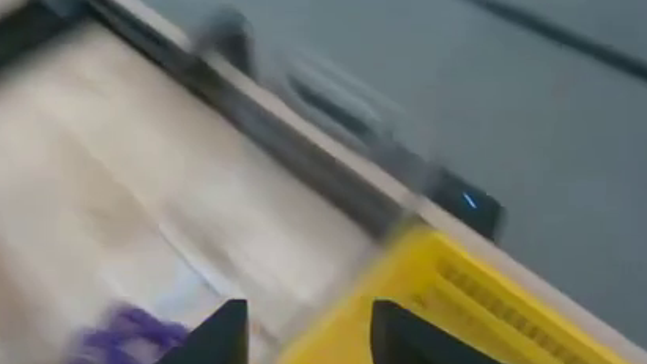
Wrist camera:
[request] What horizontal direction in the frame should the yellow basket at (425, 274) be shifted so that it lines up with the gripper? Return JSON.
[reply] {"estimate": "left"}
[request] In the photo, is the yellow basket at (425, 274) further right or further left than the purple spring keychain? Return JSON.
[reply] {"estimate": "right"}
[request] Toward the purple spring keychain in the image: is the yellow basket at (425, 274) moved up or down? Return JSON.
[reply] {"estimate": "down"}
